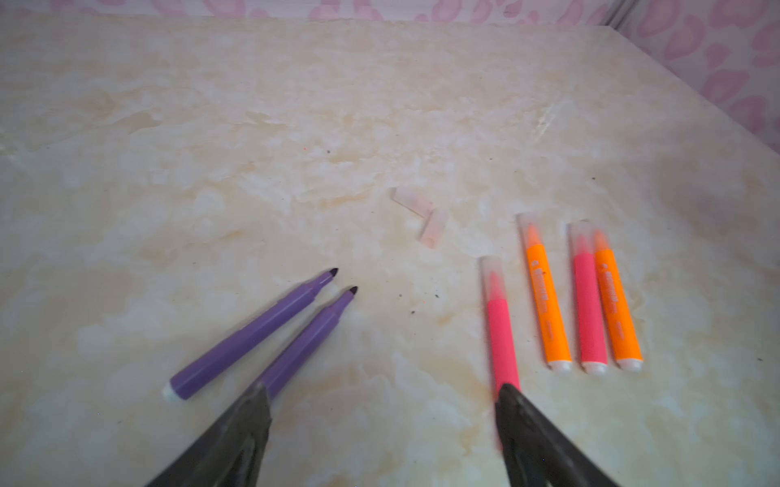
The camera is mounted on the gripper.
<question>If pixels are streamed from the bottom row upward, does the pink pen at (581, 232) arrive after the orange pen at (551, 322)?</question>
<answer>Yes</answer>
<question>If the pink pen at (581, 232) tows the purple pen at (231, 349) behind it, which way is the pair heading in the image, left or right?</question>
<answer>Right</answer>
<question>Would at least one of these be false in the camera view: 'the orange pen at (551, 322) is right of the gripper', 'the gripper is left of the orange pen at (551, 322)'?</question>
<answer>No</answer>
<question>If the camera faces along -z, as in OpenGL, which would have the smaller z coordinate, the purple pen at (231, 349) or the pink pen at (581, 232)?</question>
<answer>The pink pen</answer>
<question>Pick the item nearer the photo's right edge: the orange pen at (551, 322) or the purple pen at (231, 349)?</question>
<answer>The orange pen</answer>
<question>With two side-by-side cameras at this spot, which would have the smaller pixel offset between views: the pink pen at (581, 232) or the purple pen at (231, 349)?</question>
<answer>The pink pen</answer>
